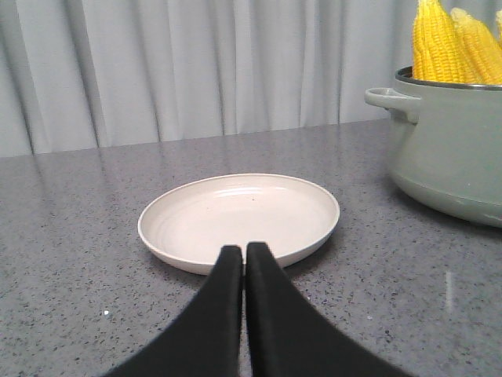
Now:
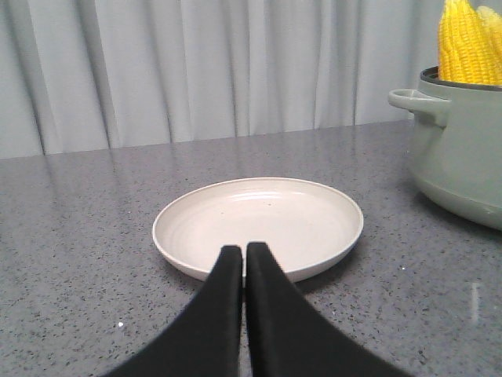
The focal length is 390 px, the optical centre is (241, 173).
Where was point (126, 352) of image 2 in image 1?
[111, 337]
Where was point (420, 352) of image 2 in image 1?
[386, 331]
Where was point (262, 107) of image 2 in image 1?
[248, 106]
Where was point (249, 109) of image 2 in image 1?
[235, 108]
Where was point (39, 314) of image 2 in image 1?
[28, 305]
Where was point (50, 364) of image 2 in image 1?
[38, 350]
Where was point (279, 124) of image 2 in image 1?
[265, 123]
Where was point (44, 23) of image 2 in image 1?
[32, 24]
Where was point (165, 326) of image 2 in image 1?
[149, 313]
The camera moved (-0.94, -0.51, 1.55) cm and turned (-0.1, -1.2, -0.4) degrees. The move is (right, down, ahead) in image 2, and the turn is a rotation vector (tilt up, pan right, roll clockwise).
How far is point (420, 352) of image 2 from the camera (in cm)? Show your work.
Same point in image 1: (386, 331)
Lens distortion: small
With the camera's turn undone = (386, 331) rotated by (0.1, 1.2, 0.4) degrees = (394, 333)
Disparity in x = 394 - 420 = -26 px
Pixels from centre = 394 - 241 = 153 px
Depth = (focal length × move right - pixels from centre × move ahead) / disparity = (390 × (-0.94) - 153 × 1.55) / (-26) = (-366.6 - 237.15) / (-26) = -603.75 / (-26) = 23.2 cm
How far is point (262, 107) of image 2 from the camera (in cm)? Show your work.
Same point in image 1: (248, 106)
Lens distortion: small
With the camera's turn undone = (248, 106) rotated by (0.1, 1.2, 0.4) degrees = (257, 105)
Disparity in x = 257 - 262 = -5 px, too small to triangulate
Depth by eye ≈ 76.3 cm
